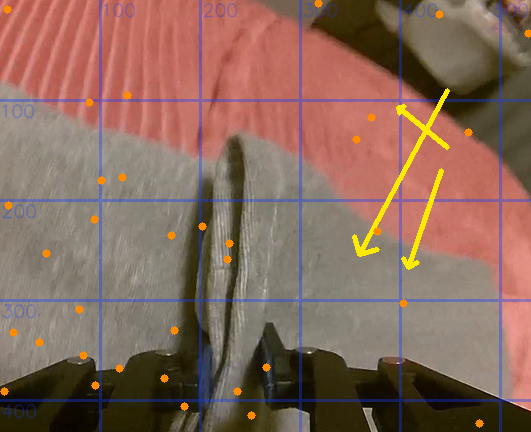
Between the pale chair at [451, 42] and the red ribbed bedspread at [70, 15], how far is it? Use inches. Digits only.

53.6

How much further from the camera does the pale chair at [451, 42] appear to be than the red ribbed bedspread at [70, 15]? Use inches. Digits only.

39.5

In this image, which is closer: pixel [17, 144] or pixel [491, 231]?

pixel [17, 144]

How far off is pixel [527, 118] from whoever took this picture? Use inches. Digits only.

54.3

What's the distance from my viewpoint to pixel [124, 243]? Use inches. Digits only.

6.5

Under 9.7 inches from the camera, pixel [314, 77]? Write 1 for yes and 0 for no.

0

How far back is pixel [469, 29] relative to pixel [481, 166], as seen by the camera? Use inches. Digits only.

23.7

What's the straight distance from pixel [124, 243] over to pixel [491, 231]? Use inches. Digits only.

17.5

